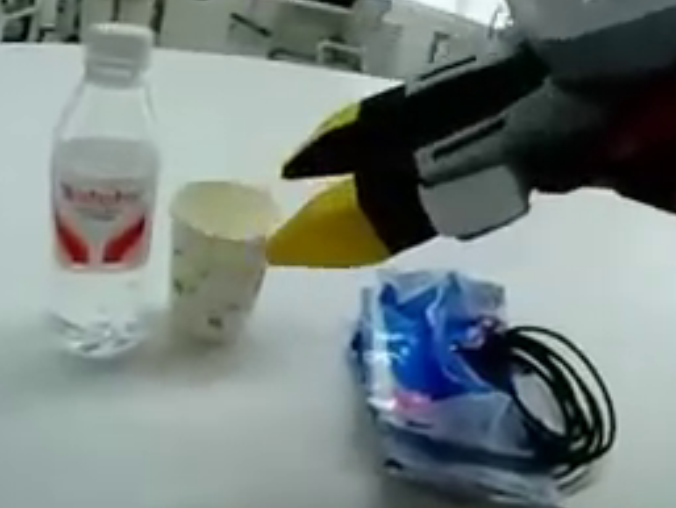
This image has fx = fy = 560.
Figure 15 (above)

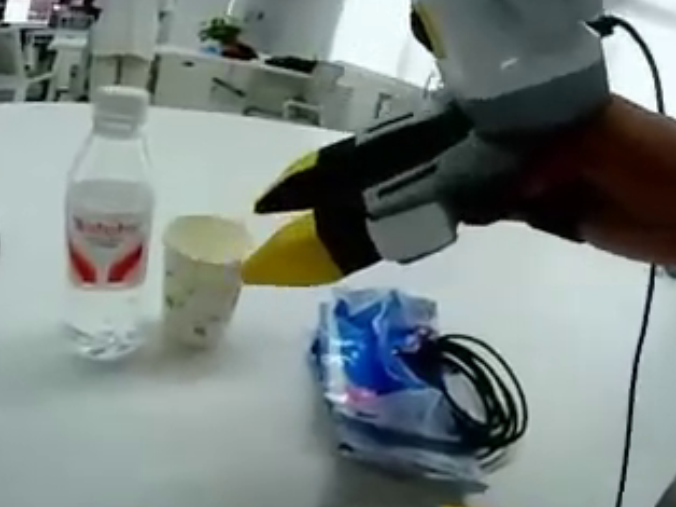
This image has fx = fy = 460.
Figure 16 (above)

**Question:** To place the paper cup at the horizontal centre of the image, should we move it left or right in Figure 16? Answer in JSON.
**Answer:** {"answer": "right"}

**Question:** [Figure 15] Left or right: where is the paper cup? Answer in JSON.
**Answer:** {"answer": "left"}

